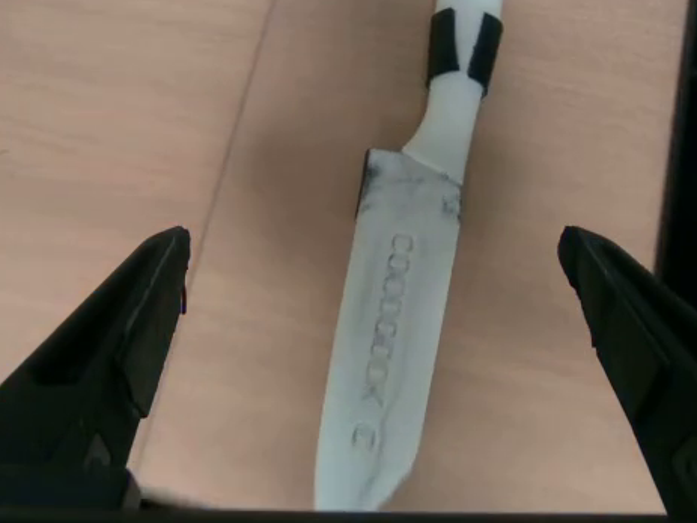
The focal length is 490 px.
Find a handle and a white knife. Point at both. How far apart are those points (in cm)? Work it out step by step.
Handle: pixel (465, 23), depth: about 20.6 cm
White knife: pixel (408, 213), depth: about 19.6 cm
Gap in the image plane: about 8.4 cm
Depth gap = 20.6 - 19.6 = 1.0 cm
Distance = sqrt(gap in the image plane^2 + depth gap^2) = sqrt(8.4^2 + 1.0^2) = 8.5 cm
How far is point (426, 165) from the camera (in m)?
0.199
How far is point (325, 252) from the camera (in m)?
0.209
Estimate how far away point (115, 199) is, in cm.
21.4
